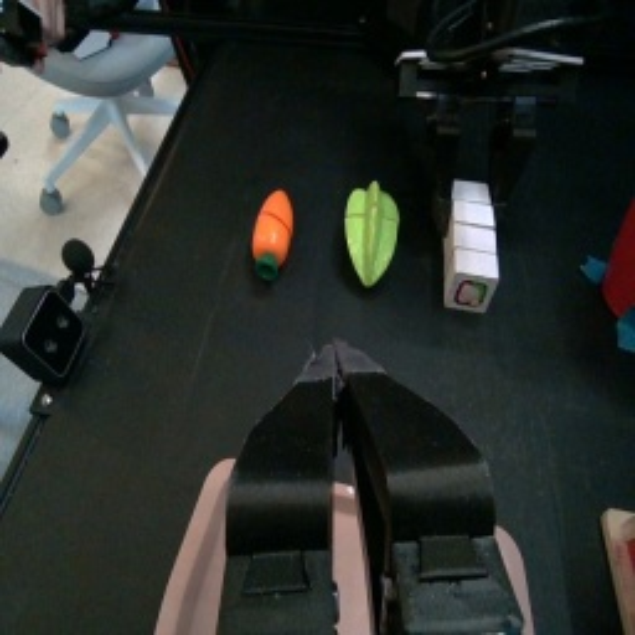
To bring the roll horizontally closer to the orange carrot, is moving it leftward in the image the wrong way?
no
Which of the roll or the orange carrot would a right-to-left scan of the image pass over first?
the roll
